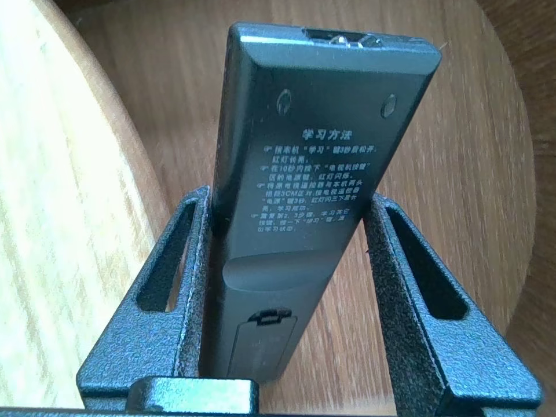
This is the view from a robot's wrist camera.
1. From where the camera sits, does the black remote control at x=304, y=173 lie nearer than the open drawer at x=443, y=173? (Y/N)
Y
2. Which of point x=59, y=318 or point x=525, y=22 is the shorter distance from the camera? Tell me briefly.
It's point x=59, y=318.
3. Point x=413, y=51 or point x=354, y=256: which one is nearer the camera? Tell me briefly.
That would be point x=413, y=51.
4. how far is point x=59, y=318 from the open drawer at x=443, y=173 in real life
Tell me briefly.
Around 193 millimeters, point to point.
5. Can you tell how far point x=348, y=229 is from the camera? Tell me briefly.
About 115 millimeters.
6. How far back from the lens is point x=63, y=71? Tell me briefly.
Roughly 103 millimeters from the viewpoint.
